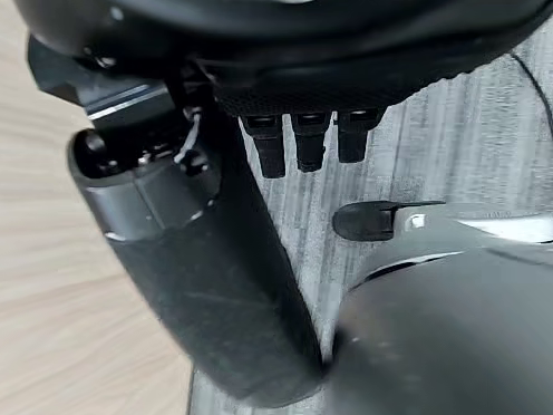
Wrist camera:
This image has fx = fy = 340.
[request] What is the depth value of the spot at pixel column 73, row 398?
a) 16.2 in
b) 34.8 in
[reply] a
[request] camera to the spot at pixel column 11, row 370 distance pls
a) 13.4 in
b) 35.7 in
c) 21.9 in
[reply] a
[request] Is the spot at pixel column 294, row 330 in excess of 6 in from the lens?
a) Yes
b) No
[reply] b
[request] How much larger is the depth of the spot at pixel column 437, row 115 than that of the spot at pixel column 223, row 198?
a) 50.2 in
b) 80.2 in
c) 31.4 in
d) 19.7 in
[reply] d
[request] How far does the spot at pixel column 73, row 398 sit from the spot at pixel column 223, row 198?
a) 19.0 in
b) 9.9 in
[reply] a
[request] From this vantage point, how far off is the spot at pixel column 503, row 262?
a) 6.9 in
b) 3.8 in
c) 2.1 in
[reply] b
[request] Not the pixel distance, the real one: how far is the spot at pixel column 437, row 115 from the spot at pixel column 503, row 262?
a) 40.3 in
b) 11.2 in
c) 76.6 in
d) 21.3 in
[reply] d
